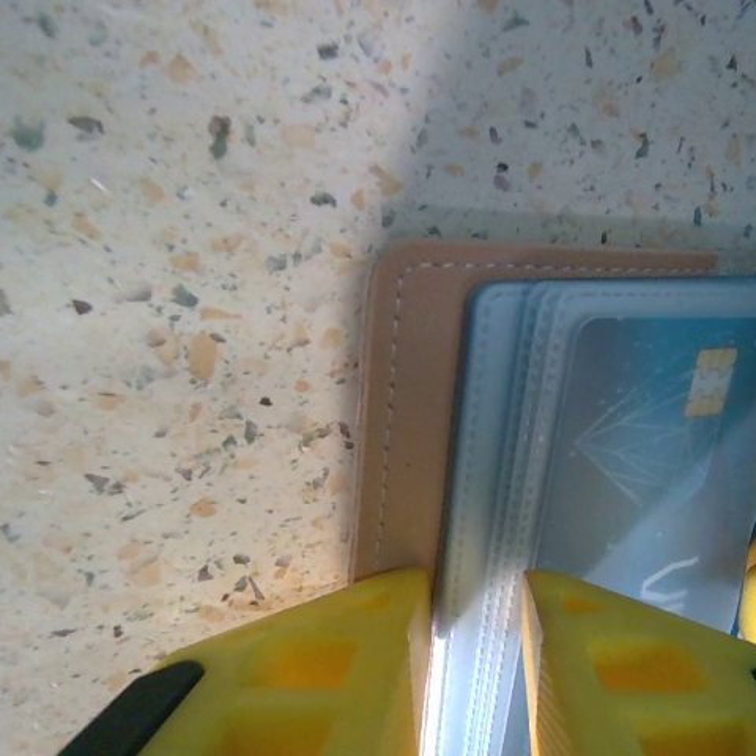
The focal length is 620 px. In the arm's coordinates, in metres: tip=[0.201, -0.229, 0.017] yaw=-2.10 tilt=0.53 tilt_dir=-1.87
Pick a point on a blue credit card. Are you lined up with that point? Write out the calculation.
Blue credit card: at (671, 457)
Going straight down, the gripper lands at: (474, 601)
Offset right in the picture ~ 0.034 m
Offset up in the picture ~ 0.017 m
Picture right, in the arm's axes = (cos(yaw), sin(yaw)) = (cos(-2.10), sin(-2.10)) = (-0.505, -0.863)
Picture up, in the arm's axes = (-sin(yaw), cos(yaw)) = (0.863, -0.505)
Move = offset right * picture right + offset up * picture up = 0.034 * (-0.505, -0.863) + 0.017 * (0.863, -0.505) = (-0.002, -0.038) m
New position = tip + move = (0.201, -0.229) + (-0.002, -0.038) = (0.199, -0.267) m
Distance to move = sqrt((-0.002)**2 + (-0.038)**2) = 0.038 m
Lined up (within 0.02 m)? 0.038 >= 0.02, so no
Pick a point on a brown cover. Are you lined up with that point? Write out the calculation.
Brown cover: at (403, 410)
Going straight down, the gripper lands at: (474, 601)
Offset right in the picture ~ -0.008 m
Offset up in the picture ~ 0.031 m
Picture right, in the arm's axes = (cos(yaw), sin(yaw)) = (cos(-2.10), sin(-2.10)) = (-0.505, -0.863)
Picture up, in the arm's axes = (-sin(yaw), cos(yaw)) = (0.863, -0.505)
Move = offset right * picture right + offset up * picture up = -0.008 * (-0.505, -0.863) + 0.031 * (0.863, -0.505) = (0.031, -0.009) m
New position = tip + move = (0.201, -0.229) + (0.031, -0.009) = (0.232, -0.238) m
Distance to move = sqrt(0.031**2 + (-0.009)**2) = 0.032 m
Lined up (within 0.02 m)? 0.032 >= 0.02, so no
